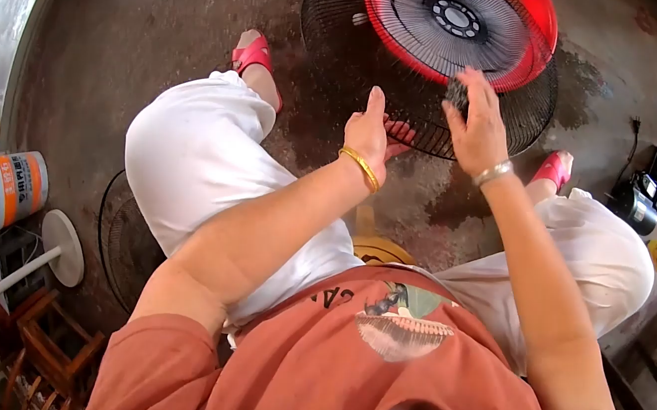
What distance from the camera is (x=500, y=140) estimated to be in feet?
1.041

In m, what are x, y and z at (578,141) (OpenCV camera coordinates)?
(0.683, -0.204, 0.631)

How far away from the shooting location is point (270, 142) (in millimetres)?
742

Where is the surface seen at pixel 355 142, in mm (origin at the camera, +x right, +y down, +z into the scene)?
(29, -71, 338)

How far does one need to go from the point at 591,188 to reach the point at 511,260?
2.123ft

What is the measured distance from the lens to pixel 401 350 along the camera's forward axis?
0.743 feet

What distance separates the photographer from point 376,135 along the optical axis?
33.7 centimetres

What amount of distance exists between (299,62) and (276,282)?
21.52 inches

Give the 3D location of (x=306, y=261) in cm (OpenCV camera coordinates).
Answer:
(-2.8, 7.2, 38.9)

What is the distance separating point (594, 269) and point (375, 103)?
1.159 ft

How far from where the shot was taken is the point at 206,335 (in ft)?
0.750

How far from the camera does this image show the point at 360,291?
302mm

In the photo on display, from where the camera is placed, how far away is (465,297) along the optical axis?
0.397 meters

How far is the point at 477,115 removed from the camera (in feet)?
1.042

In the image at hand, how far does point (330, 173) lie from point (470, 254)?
0.593 metres

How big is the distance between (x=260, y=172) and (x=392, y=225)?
1.598 feet

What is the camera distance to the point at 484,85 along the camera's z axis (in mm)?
330
